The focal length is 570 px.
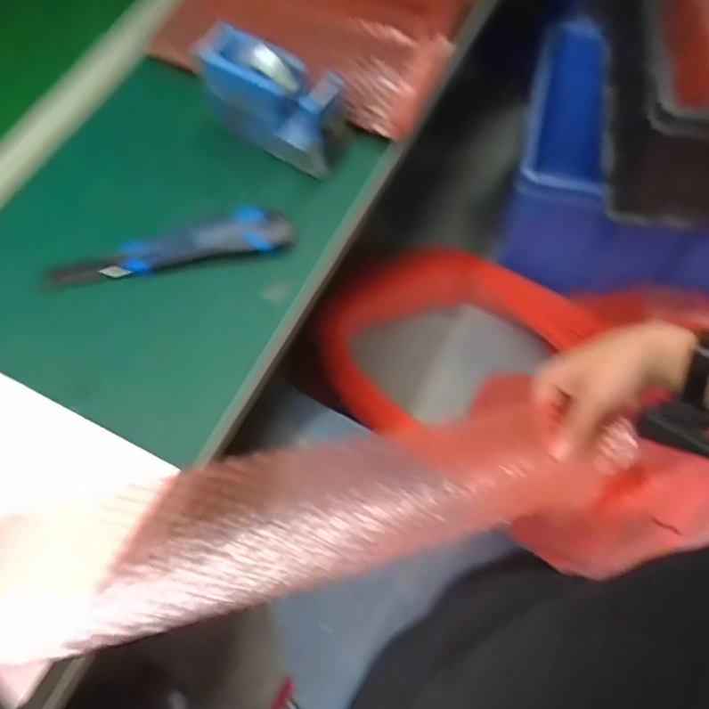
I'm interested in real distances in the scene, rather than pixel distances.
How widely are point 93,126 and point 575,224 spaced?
84.1 cm

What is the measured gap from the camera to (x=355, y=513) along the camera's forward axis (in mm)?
408

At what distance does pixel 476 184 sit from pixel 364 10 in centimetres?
79.7

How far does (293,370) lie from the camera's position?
1.112 m

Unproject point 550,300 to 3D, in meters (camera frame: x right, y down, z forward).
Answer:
(0.394, -0.108, 1.146)

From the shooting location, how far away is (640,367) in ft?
1.520

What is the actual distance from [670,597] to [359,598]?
0.876 feet

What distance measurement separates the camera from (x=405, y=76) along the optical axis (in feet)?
1.816

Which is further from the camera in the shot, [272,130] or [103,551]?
[272,130]

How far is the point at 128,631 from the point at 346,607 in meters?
0.201

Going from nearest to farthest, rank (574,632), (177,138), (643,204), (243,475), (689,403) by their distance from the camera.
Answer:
(574,632)
(243,475)
(689,403)
(177,138)
(643,204)

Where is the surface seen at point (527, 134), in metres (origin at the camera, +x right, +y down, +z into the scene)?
(0.319, -0.405, 1.050)

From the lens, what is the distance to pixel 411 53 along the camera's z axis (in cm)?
55.9

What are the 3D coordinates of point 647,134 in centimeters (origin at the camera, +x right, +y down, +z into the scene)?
(40.9, -30.7, 80.0)

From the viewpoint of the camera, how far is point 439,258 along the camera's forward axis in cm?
114.3

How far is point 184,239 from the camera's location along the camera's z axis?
49.1 cm

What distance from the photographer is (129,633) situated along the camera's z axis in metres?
0.339

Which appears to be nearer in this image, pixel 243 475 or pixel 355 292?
pixel 243 475

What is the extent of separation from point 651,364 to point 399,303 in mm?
770

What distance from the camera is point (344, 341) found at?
4.140ft

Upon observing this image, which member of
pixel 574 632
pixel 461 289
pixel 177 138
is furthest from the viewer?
pixel 461 289

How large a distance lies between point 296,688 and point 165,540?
9.08 inches

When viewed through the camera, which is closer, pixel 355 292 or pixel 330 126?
pixel 330 126
